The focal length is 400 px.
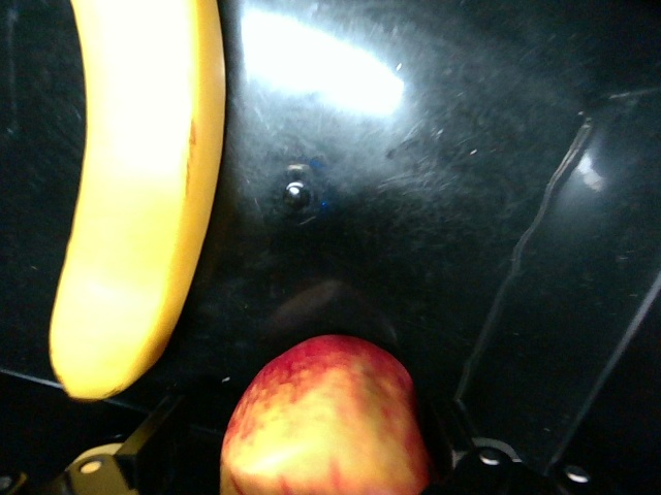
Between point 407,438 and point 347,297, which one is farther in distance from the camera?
point 347,297

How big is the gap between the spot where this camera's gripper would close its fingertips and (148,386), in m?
0.067

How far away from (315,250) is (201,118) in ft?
0.206

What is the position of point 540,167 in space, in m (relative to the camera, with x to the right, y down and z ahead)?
(0.076, -0.031, 0.147)

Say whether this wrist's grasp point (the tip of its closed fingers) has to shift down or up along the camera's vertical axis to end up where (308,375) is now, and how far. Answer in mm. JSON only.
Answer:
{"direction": "up", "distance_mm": 23}

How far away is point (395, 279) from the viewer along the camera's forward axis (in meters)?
0.156

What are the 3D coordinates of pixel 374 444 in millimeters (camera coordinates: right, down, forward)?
(11, 52, 107)

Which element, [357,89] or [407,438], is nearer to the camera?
[407,438]

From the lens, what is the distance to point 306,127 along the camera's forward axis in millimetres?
141

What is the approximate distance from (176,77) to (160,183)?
28mm

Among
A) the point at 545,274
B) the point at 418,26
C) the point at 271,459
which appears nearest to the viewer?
the point at 271,459

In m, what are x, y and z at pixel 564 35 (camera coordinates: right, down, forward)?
(0.079, -0.074, 0.136)

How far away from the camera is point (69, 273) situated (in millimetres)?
120

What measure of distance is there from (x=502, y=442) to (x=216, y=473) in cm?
12.1

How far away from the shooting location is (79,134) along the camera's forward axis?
140mm

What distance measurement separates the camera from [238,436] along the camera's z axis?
0.117m

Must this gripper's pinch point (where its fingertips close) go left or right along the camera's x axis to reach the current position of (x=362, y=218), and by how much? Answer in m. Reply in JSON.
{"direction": "right", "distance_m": 0.021}

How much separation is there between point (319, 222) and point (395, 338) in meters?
0.057

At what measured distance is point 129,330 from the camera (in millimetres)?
124

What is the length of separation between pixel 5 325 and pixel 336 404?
138mm

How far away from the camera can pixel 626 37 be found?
136 millimetres

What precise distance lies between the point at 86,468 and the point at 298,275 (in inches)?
3.40

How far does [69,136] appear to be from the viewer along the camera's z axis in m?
0.140

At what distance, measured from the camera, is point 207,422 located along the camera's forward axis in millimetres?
170

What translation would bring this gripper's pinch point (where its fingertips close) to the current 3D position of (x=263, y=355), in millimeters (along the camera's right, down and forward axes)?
(-18, -20, -2)

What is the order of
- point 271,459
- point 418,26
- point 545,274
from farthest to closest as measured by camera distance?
point 545,274, point 418,26, point 271,459

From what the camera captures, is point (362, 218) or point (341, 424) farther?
point (362, 218)
